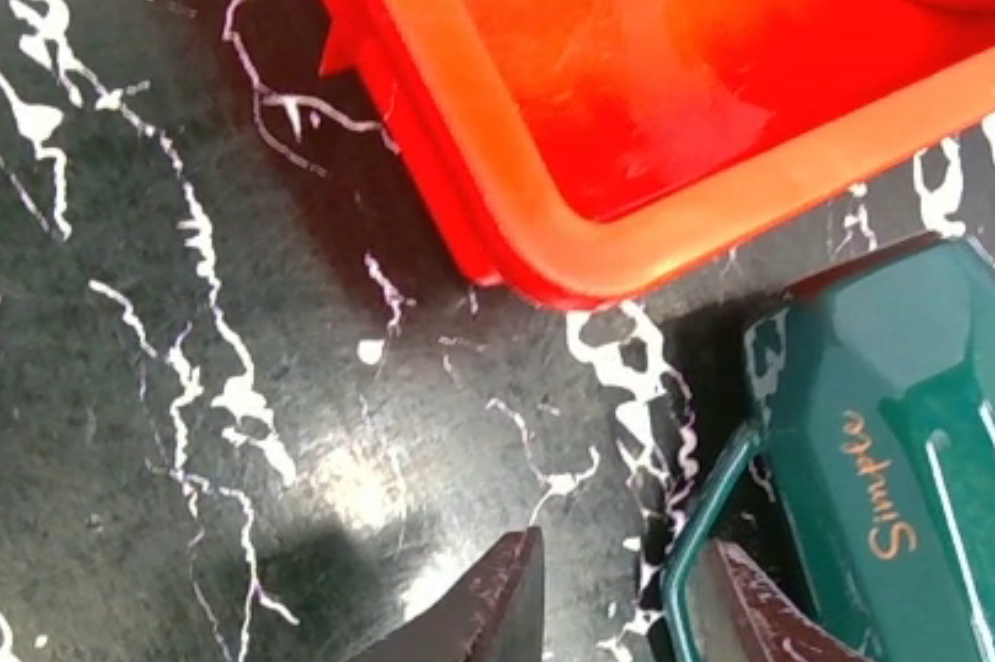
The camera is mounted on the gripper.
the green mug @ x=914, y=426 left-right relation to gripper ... Right.
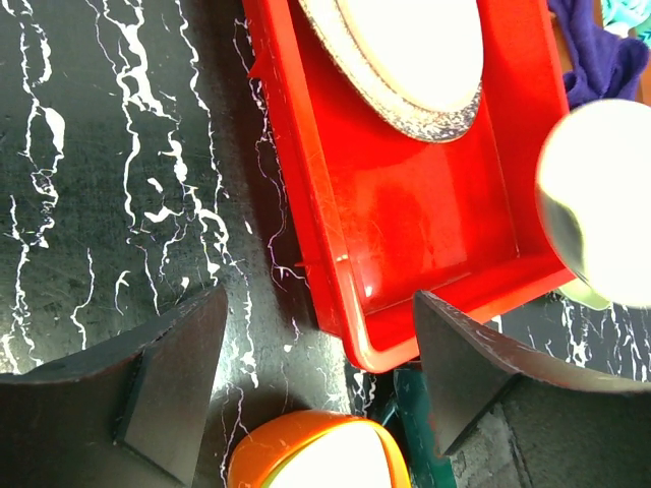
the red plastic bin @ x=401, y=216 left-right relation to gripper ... Right.
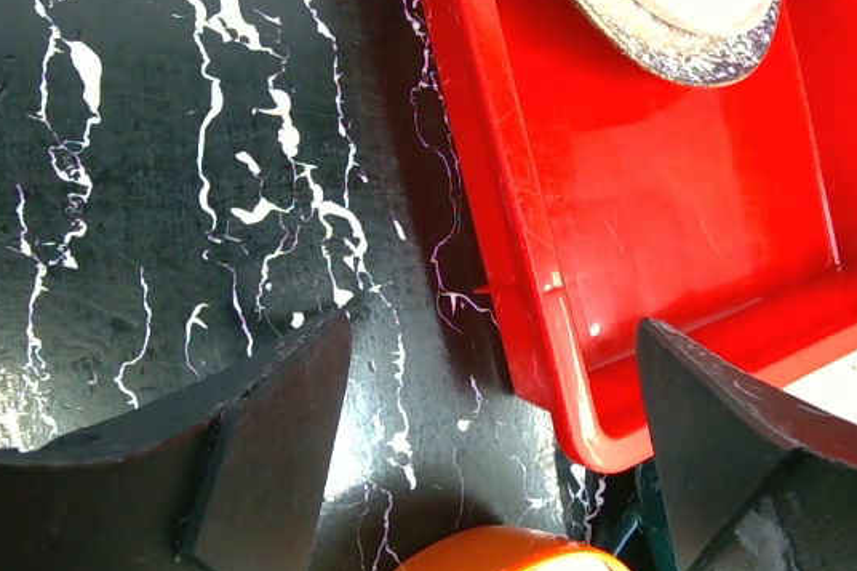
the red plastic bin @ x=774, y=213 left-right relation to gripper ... Right.
